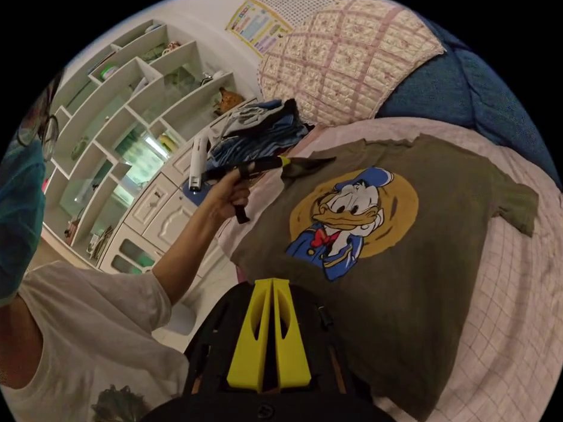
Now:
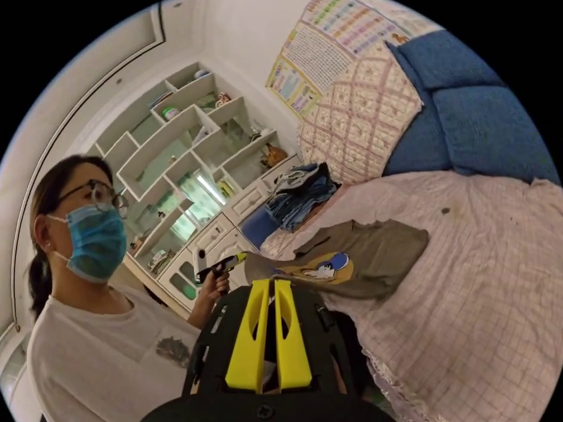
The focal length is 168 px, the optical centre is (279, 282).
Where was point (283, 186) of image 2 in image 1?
[233, 127]
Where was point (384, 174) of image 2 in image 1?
[379, 115]
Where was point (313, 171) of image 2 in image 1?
[275, 109]
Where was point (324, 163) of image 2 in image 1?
[292, 100]
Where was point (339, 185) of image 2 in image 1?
[311, 127]
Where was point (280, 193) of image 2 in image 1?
[229, 137]
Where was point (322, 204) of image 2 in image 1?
[288, 149]
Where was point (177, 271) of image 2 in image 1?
[117, 252]
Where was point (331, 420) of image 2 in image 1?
on the gripper
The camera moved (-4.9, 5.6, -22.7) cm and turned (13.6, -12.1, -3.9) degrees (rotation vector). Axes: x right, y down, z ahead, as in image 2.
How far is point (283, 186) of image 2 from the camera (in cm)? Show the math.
Same point in image 1: (233, 127)
Lens distortion: too large to triangulate
Depth by eye ≈ 86.5 cm
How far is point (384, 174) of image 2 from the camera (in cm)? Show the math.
Same point in image 1: (379, 115)
Lens distortion: too large to triangulate
Depth by eye ≈ 57.5 cm
